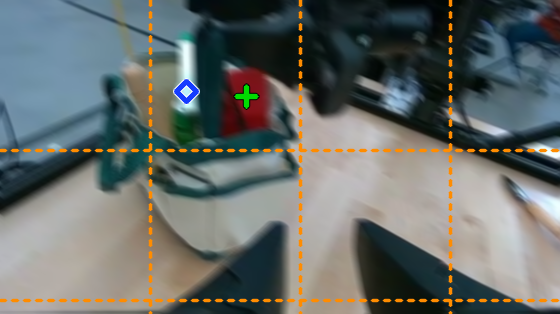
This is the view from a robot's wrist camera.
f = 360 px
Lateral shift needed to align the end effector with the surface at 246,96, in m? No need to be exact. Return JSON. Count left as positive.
{"left_m": 0.05}
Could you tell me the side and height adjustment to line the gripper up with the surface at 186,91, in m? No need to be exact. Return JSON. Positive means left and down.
{"left_m": 0.09, "down_m": -0.02}
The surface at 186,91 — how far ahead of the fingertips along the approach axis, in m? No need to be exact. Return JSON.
{"result_m": 0.20}
